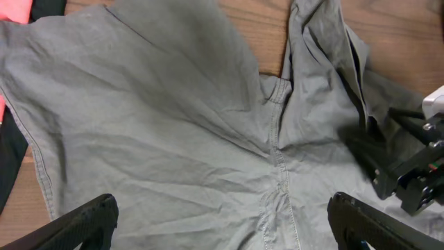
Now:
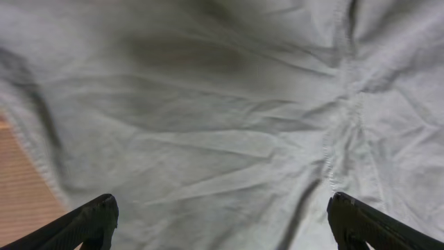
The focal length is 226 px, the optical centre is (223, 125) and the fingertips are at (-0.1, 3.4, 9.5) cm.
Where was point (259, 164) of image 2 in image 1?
[210, 213]
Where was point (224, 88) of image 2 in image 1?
[194, 155]
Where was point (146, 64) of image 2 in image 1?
[142, 132]
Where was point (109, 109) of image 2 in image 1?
[109, 158]
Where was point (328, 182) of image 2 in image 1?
[261, 234]
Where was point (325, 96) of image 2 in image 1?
[262, 170]
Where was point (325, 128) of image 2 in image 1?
[260, 193]
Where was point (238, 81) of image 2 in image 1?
[204, 152]
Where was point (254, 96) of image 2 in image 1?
[214, 163]
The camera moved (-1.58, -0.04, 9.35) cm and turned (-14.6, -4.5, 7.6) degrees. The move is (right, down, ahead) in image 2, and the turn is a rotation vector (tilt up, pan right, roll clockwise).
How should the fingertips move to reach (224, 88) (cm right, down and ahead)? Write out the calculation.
Match in image 1: (194, 155)
Lens distortion: small
Without the rotation = (194, 155) rotated by (14.6, 4.5, -7.6) degrees = (212, 100)
Disparity in x = 212 - 224 = -12 px
Pixels from centre = 212 - 223 = -11 px
Depth = (focal length × move right - pixels from centre × move ahead) / disparity = (226 × (-1.58) - (-11) × 9.35) / (-12) = (-357.08 - (-102.85)) / (-12) = -254.23 / (-12) = 21.2 cm
Right of the camera = (x - centre x) × depth / focal length = (224 - 223) × 21.2 / 226 = 0.1 cm
Down from the camera = (y - centre y) × depth / focal length = (88 - 125) × 21.2 / 226 = -3.5 cm
Offset = (right, down, depth) - fingertips = (0.1, -3.5, 21.2) - (-0.1, 3.4, 9.5) = (0.2, -6.9, 11.7) cm
Would the fingertips close on that exact spot? no
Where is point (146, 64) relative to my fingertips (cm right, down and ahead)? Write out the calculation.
Match in image 1: (142, 132)
Lens distortion: small
Without the rotation = (142, 132) rotated by (14.6, 4.5, -7.6) degrees = (158, 84)
Disparity in y = 84 - 64 = 20 px
Pixels from centre = 84 - 125 = -41 px
Depth = (focal length × move down - pixels from centre × move ahead) / disparity = (226 × (-0.04) - (-41) × 9.35) / 20 = (-9.04 - (-383.35)) / 20 = 374.31 / 20 = 18.7 cm
Right of the camera = (x - centre x) × depth / focal length = (146 - 223) × 18.7 / 226 = -6.4 cm
Down from the camera = (y - centre y) × depth / focal length = (64 - 125) × 18.7 / 226 = -5.0 cm
Offset = (right, down, depth) - fingertips = (-6.4, -5.0, 18.7) - (-0.1, 3.4, 9.5) = (-6.3, -8.4, 9.2) cm
Would the fingertips close on that exact spot? no
